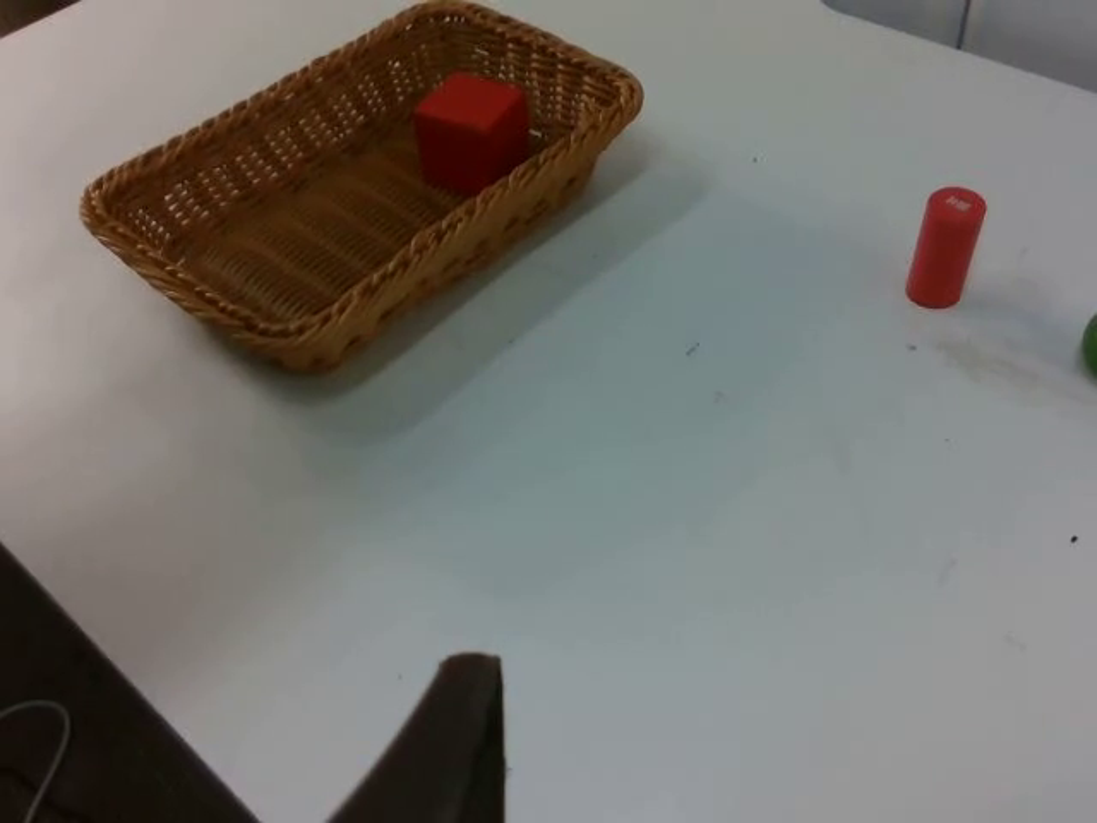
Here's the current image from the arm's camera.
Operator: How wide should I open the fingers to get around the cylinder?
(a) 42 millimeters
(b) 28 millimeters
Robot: (b) 28 millimeters
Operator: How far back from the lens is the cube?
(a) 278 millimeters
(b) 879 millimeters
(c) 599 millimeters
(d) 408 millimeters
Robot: (c) 599 millimeters
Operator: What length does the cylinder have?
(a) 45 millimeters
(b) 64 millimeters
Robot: (b) 64 millimeters
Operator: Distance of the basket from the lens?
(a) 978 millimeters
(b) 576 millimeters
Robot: (b) 576 millimeters
